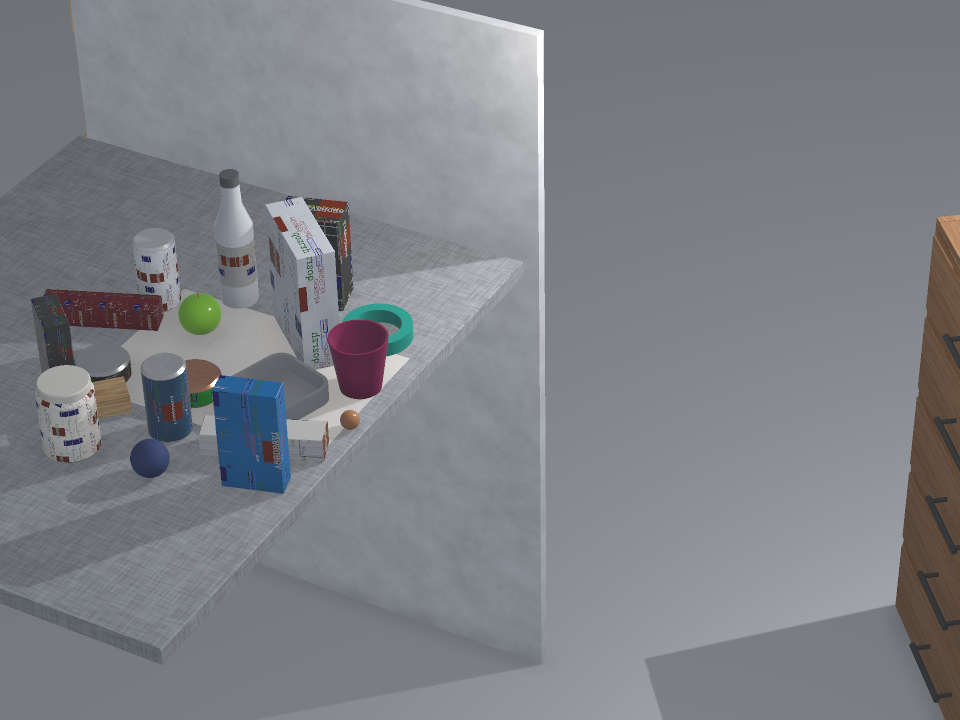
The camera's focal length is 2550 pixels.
sensor-to-point at (369, 321) distance (feet): 12.5
camera-to-block at pixel (112, 397) distance (feet): 12.4
the bottle at pixel (235, 246) observed depth (feet): 13.0
depth order the ball at pixel (149, 458) vs the point at (487, 481) - farther: point at (487, 481)
the box at pixel (302, 280) observed depth (feet): 12.4
